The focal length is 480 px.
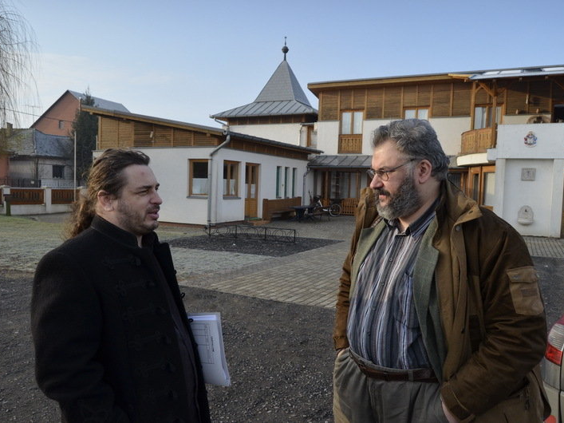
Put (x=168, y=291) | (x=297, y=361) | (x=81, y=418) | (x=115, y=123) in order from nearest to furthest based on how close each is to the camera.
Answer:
1. (x=81, y=418)
2. (x=168, y=291)
3. (x=297, y=361)
4. (x=115, y=123)

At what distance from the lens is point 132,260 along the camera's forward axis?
1866 mm

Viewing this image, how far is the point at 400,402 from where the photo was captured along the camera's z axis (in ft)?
6.59

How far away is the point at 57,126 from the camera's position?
174ft

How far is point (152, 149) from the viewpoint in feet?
61.3

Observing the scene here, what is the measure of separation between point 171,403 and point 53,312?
0.56 metres

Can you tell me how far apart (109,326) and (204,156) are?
16179mm

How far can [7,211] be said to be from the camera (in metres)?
22.2

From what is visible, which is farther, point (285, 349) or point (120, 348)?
point (285, 349)

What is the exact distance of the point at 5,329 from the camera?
5.40m

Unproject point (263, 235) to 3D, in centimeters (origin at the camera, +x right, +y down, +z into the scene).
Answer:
(-63, 80, 1615)

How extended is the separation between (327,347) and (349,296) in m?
2.84

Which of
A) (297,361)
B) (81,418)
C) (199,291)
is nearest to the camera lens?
(81,418)

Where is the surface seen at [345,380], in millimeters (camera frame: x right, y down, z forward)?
(302, 800, 2263)

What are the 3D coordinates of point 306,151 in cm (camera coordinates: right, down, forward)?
(128, -313, 2475)

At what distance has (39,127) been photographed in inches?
2119

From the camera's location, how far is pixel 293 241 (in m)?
14.4

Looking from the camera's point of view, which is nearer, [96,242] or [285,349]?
[96,242]

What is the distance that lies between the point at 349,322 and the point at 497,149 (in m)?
16.7

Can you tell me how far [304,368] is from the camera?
177 inches

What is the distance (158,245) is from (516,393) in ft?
5.27

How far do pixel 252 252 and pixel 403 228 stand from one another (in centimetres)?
1017
